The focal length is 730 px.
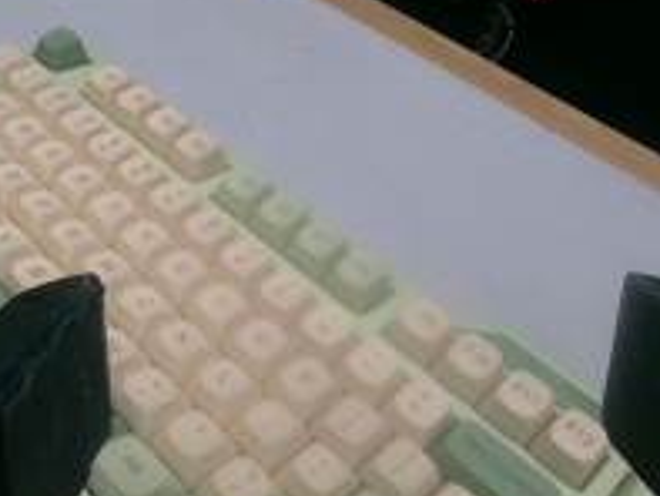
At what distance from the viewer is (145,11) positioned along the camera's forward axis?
458mm

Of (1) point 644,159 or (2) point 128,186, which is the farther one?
(1) point 644,159

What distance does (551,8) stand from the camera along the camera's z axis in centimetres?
185.2

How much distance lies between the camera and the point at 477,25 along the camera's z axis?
1949 millimetres

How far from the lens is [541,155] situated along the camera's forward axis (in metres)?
0.431

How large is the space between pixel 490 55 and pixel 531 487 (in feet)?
6.080

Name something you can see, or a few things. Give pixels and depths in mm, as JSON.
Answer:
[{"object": "table", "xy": [397, 115], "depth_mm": 429}]

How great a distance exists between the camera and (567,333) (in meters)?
0.311

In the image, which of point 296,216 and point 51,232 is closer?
point 51,232

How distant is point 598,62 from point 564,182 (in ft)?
4.939

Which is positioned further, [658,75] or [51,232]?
[658,75]

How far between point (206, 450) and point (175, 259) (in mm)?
74

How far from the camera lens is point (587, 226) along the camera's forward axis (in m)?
0.382

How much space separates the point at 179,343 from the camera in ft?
0.696

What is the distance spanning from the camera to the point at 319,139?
38.8 cm

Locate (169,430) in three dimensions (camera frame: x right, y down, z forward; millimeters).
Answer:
(-42, 48, 187)

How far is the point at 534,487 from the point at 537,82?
1.860m

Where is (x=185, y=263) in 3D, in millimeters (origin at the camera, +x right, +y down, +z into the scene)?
(-48, 5, 238)
